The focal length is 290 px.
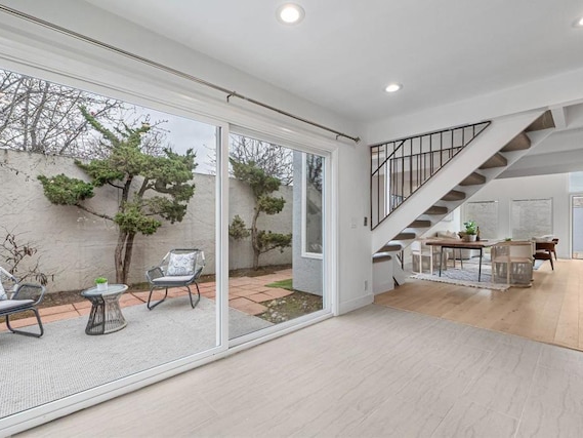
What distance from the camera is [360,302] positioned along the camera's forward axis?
390 centimetres

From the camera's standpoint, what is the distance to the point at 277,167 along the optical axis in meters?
3.10

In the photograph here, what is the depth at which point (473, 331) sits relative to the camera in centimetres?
305

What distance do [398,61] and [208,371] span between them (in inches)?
116

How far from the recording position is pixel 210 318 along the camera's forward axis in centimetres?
248

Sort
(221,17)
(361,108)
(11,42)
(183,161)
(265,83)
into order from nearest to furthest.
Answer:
(11,42) → (221,17) → (183,161) → (265,83) → (361,108)

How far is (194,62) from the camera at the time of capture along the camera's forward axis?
2254 mm

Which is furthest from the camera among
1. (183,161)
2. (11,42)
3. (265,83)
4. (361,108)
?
(361,108)

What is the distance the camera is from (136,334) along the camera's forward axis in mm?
2124

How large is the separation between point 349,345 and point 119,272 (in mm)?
2069

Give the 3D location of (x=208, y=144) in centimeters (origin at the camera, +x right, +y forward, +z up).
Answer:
(-70, 243, 63)

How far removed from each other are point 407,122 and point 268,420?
137 inches

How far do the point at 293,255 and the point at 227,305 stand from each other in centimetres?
103

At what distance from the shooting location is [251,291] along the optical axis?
2870 mm

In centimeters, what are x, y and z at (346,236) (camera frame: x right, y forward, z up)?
(71, 369, -22)

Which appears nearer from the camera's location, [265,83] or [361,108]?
[265,83]

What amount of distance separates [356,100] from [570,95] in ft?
6.22

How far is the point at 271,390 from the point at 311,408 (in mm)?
328

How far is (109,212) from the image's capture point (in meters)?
1.96

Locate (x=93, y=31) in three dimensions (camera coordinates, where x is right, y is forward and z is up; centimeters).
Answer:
(-123, 178, 116)

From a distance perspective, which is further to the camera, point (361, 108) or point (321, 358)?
point (361, 108)

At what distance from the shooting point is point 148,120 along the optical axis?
2.11m

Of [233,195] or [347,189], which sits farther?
[347,189]
